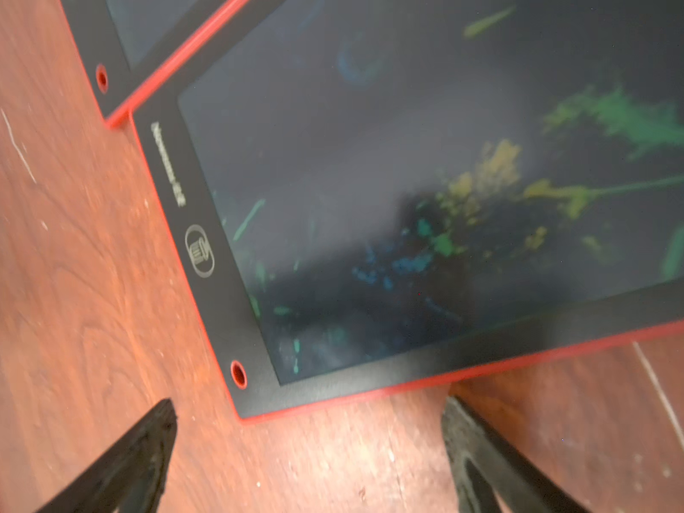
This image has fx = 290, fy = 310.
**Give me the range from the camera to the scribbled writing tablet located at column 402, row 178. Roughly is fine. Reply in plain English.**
The estimated depth of the scribbled writing tablet located at column 402, row 178 from the camera is 9 centimeters.

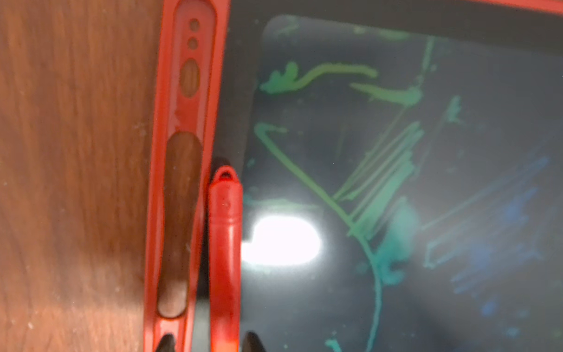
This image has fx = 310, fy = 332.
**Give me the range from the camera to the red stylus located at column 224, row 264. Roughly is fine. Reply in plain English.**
The estimated depth of the red stylus located at column 224, row 264 from the camera is 9 centimeters.

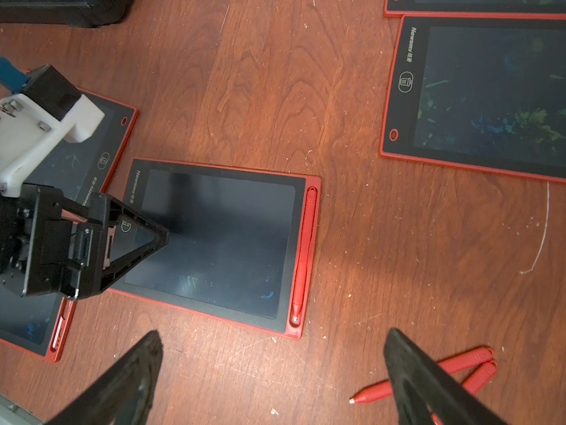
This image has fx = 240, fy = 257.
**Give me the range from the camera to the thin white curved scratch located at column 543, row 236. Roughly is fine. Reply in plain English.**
The estimated depth of the thin white curved scratch located at column 543, row 236 from the camera is 20 centimeters.

